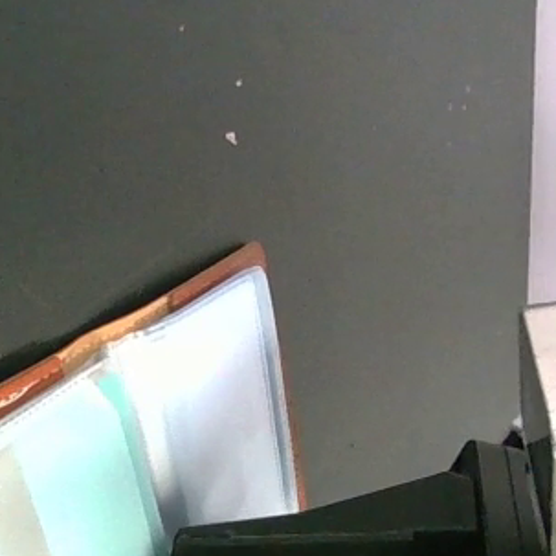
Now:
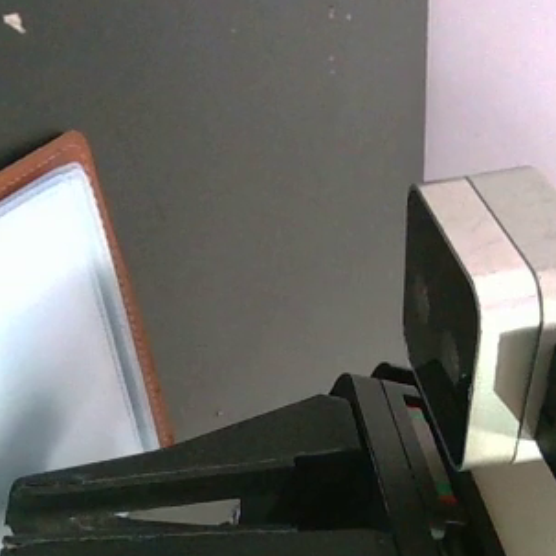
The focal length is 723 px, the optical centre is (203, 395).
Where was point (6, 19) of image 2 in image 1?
[227, 136]
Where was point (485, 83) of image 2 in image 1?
out of view
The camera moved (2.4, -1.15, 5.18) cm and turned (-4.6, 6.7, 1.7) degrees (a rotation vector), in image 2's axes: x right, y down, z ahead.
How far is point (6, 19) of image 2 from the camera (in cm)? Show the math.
Match in image 1: (227, 136)
Lens distortion: small
Without the rotation = (227, 136) rotated by (4.6, -6.7, -1.7) degrees = (133, 68)
Shift in x = 133 - 6 = 127 px
Pixels from centre = 133 - 203 = -70 px
Depth = (focal length × move right - pixels from centre × move ahead) / shift = (723 × 2.4 - (-70) × 5.18) / 127 = (1735.2 - (-362.6)) / 127 = 2097.8 / 127 = 16.5 cm
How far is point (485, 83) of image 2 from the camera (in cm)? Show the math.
Match in image 1: out of view, so can't triangulate
Depth by eye ≈ 61.1 cm
